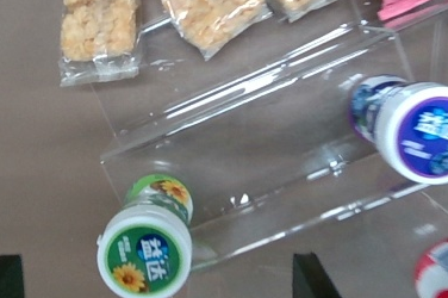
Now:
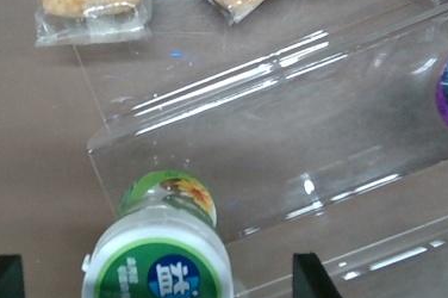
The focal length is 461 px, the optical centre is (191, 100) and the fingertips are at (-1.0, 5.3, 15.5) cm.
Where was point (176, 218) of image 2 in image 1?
[154, 211]
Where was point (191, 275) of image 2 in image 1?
[162, 246]
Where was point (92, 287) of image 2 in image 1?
[103, 255]
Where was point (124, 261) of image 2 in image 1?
[121, 238]
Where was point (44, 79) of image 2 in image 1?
[68, 103]
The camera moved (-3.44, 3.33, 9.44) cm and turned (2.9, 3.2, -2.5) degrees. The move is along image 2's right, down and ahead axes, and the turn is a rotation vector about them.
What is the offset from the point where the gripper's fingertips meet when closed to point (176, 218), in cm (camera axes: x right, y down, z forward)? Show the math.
Match in image 1: (154, 211)
Lens distortion: small
With the camera's turn undone = (154, 211) rotated by (-2.9, -3.2, 2.5) degrees = (122, 234)
Disparity in x = 122 − 176 = -54 px
Pixels from centre = 122 − 191 = -69 px
Depth = (focal length × move right − pixels from centre × move ahead) / disparity = (461 × (-3.44) − (-69) × 9.44) / (-54) = (-1585.84 − (-651.36)) / (-54) = -934.48 / (-54) = 17.3 cm
Right of the camera = (x − centre x) × depth / focal length = (176 − 191) × 17.3 / 461 = -0.6 cm
Down from the camera = (y − centre y) × depth / focal length = (218 − 100) × 17.3 / 461 = 4.4 cm
Offset = (right, down, depth) − fingertips = (-0.6, 4.4, 17.3) − (-1.0, 5.3, 15.5) = (0.4, -0.9, 1.8) cm
If I closed now, would that point be between the fingertips? no
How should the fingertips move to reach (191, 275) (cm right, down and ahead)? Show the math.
Match in image 1: (162, 246)
Lens distortion: small
With the camera's turn undone = (162, 246) rotated by (-2.9, -3.2, 2.5) degrees = (128, 271)
Disparity in x = 128 − 191 = -63 px
Pixels from centre = 128 − 191 = -63 px
Depth = (focal length × move right − pixels from centre × move ahead) / disparity = (461 × (-3.44) − (-63) × 9.44) / (-63) = (-1585.84 − (-594.72)) / (-63) = -991.12 / (-63) = 15.7 cm
Right of the camera = (x − centre x) × depth / focal length = (191 − 191) × 15.7 / 461 = 0.0 cm
Down from the camera = (y − centre y) × depth / focal length = (275 − 100) × 15.7 / 461 = 6.0 cm
Offset = (right, down, depth) − fingertips = (0.0, 6.0, 15.7) − (-1.0, 5.3, 15.5) = (1.0, 0.7, 0.2) cm
If I closed now, would that point be between the fingertips? yes
